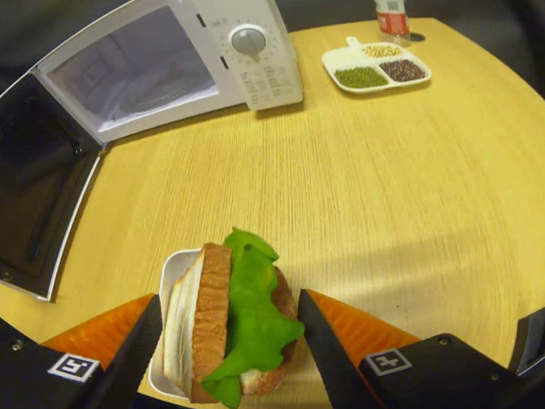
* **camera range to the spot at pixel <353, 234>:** 0.250 m.
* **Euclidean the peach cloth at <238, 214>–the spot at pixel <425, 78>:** No peach cloth in this image.
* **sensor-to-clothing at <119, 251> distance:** Not found.
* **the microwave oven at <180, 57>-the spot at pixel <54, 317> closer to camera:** The spot at pixel <54, 317>.
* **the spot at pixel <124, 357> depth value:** 0.078 m.
